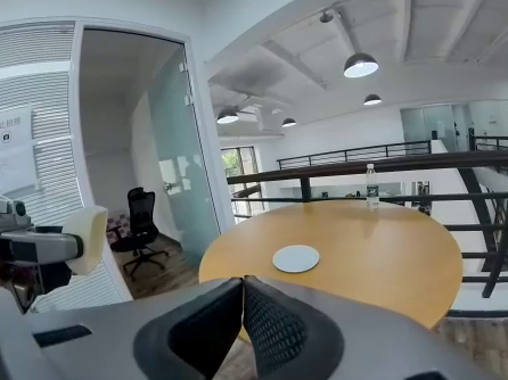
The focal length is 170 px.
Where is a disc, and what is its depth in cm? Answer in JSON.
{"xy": [295, 257], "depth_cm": 54.7}
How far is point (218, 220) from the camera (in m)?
1.532
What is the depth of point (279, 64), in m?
3.749
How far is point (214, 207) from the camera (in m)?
1.515
